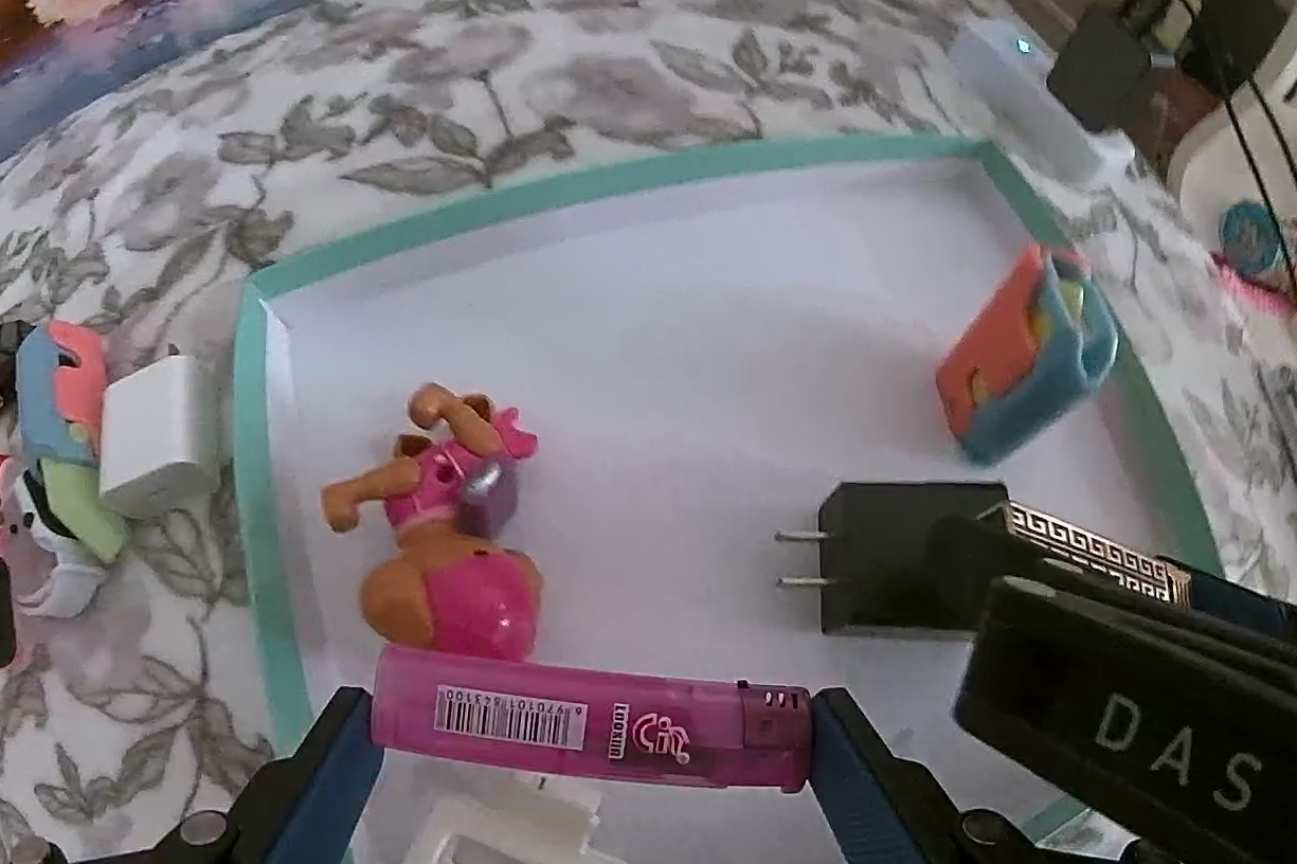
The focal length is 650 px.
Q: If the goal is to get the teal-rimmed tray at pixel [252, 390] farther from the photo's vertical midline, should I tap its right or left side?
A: right
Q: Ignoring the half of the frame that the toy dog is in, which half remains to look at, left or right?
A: right
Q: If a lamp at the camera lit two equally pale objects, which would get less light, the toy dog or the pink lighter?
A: the toy dog
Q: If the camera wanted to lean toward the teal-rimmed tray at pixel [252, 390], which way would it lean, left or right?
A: left
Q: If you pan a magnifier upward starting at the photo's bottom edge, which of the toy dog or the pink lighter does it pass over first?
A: the pink lighter
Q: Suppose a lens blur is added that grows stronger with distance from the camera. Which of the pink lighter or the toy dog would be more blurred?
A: the toy dog
